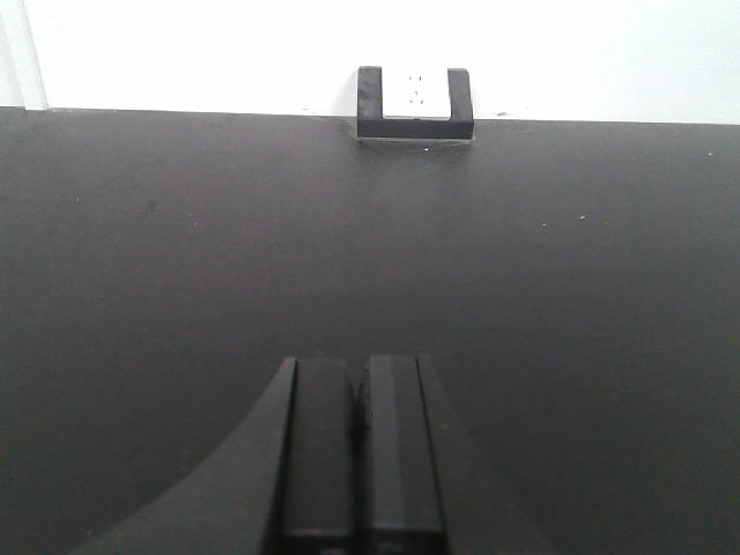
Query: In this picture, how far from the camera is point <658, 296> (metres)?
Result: 0.412
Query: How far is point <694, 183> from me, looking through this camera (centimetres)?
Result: 60.7
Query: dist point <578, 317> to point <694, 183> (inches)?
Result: 12.7
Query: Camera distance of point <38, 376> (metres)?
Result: 0.326
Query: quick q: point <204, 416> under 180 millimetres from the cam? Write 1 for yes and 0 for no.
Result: 0
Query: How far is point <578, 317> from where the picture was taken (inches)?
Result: 15.3
